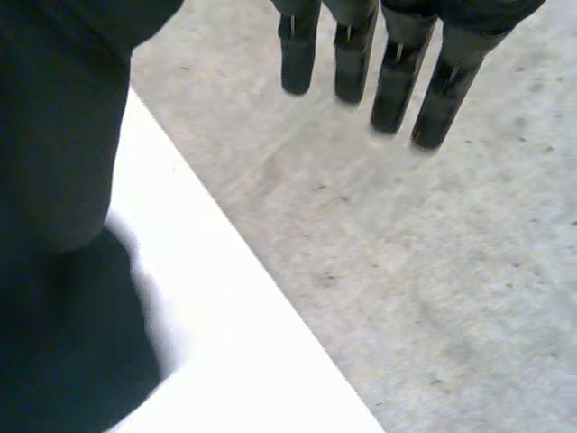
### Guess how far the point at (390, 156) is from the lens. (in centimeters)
The depth is 50.0 cm.

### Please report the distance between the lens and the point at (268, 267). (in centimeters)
Roughly 56.4 cm.

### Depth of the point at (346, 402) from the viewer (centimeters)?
Looks like 48.2 cm.

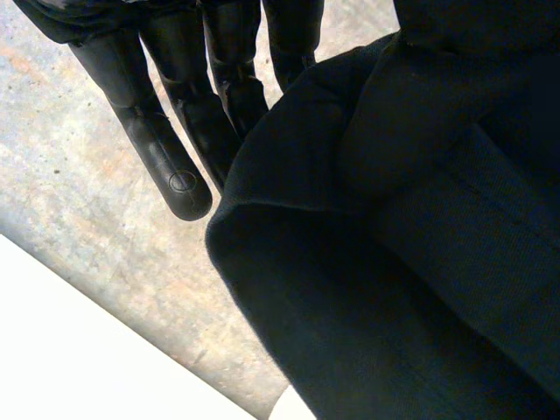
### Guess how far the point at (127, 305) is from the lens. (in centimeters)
The depth is 52.3 cm.

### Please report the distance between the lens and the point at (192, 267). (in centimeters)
Roughly 51.1 cm.

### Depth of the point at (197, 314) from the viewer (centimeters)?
Looks like 52.0 cm.

